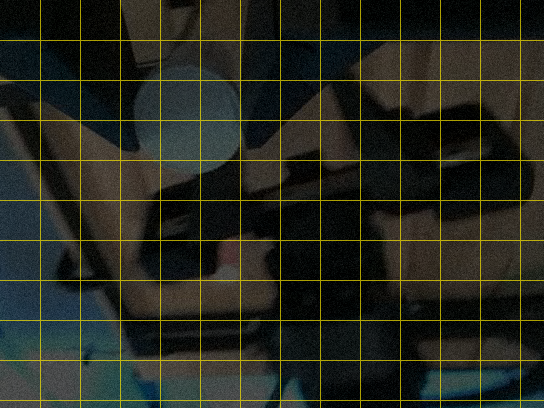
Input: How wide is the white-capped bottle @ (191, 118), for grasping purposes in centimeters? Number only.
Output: 2.4
